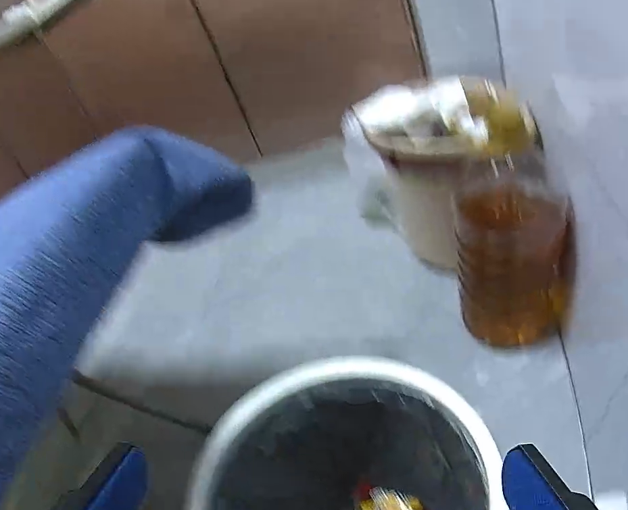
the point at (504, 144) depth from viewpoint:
41.6 centimetres
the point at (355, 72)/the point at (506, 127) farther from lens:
the point at (355, 72)
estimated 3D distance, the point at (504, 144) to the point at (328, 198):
62.9 centimetres
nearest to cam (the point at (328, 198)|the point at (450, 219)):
the point at (450, 219)
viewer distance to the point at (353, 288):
77.4 centimetres
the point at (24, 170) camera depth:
82.1 centimetres
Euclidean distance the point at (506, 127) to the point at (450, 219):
23.1 centimetres
